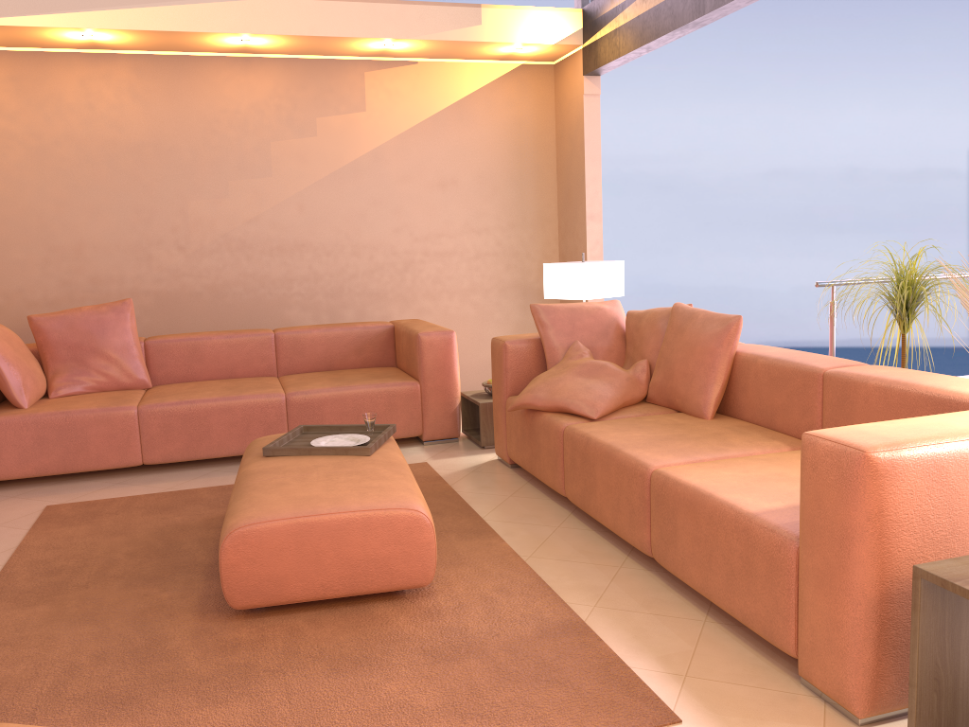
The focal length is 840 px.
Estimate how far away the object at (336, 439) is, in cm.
341.6
